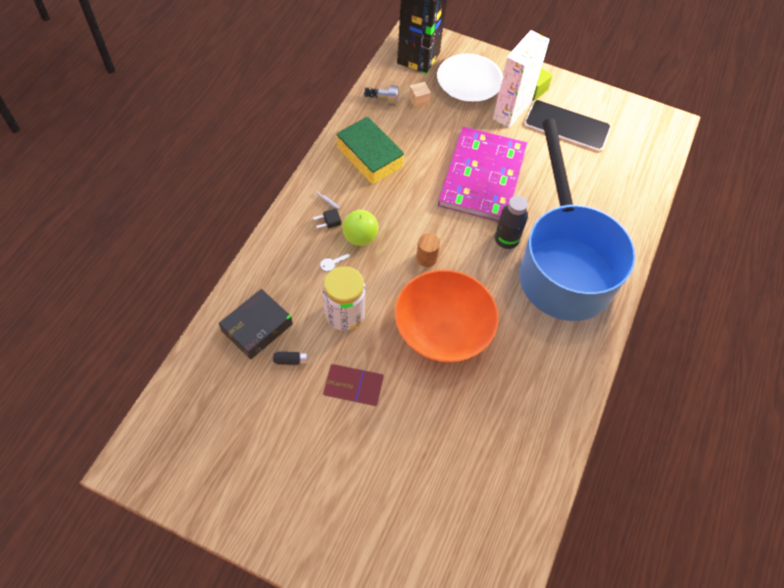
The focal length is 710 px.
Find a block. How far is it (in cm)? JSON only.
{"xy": [419, 95], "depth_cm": 137.8}
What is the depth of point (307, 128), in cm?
239.1
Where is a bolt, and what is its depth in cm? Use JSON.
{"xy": [383, 94], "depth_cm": 138.3}
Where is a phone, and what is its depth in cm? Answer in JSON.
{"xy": [569, 125], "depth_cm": 138.6}
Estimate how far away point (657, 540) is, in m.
1.77
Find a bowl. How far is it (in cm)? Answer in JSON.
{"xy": [446, 316], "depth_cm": 117.2}
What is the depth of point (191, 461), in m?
1.04
